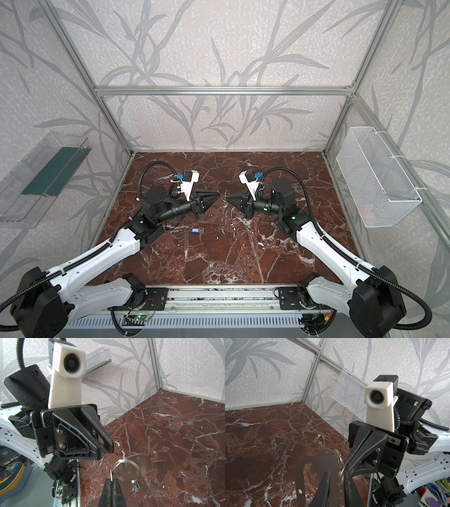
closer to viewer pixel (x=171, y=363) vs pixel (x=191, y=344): Pixel (x=191, y=344).
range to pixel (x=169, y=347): 23 inches.
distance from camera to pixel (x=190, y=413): 19 inches.
